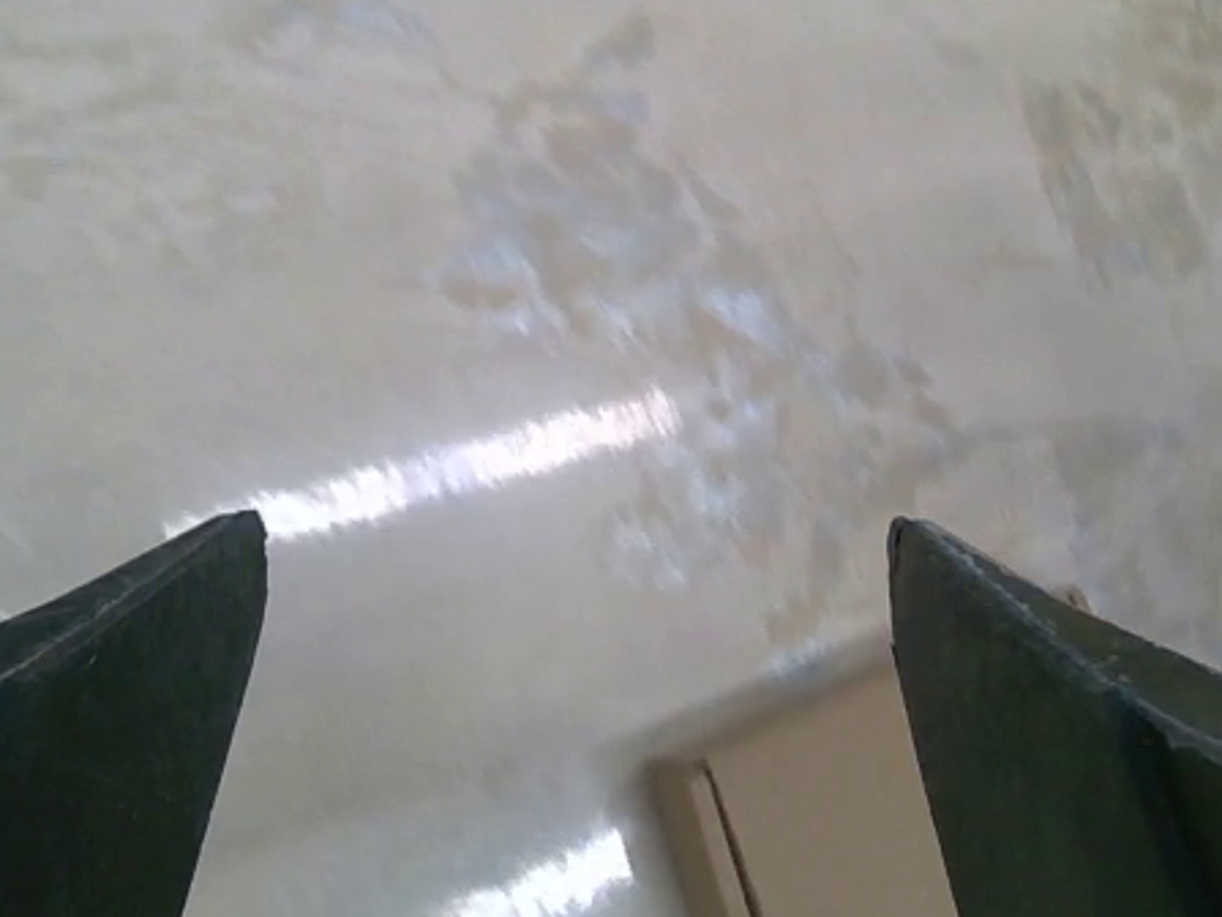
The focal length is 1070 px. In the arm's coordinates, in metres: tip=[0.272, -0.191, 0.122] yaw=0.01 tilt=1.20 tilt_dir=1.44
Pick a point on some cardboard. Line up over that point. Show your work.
Cardboard: pixel (797, 828)
Going straight down, the gripper lands at: (416, 622)
Gap right in the picture ≈ 0.089 m
Gap up in the picture ≈ -0.046 m
Picture right, in the arm's axes = (cos(yaw), sin(yaw)) = (cos(0.01), sin(0.01)) = (1.000, 0.010)
Picture up, in the arm's axes = (-sin(yaw), cos(yaw)) = (-0.010, 1.000)
Move = gap right × picture right + gap up × picture up = 0.089 × (1.000, 0.010) + (-0.046) × (-0.010, 1.000) = (0.089, -0.045) m
Target = tip + move = (0.272, -0.191) + (0.089, -0.045) = (0.361, -0.236) m
Distance to move = √(0.089² + (-0.045)²) = 0.100 m
Lined up already (within 0.02 m)? 0.100 ≥ 0.02, so no
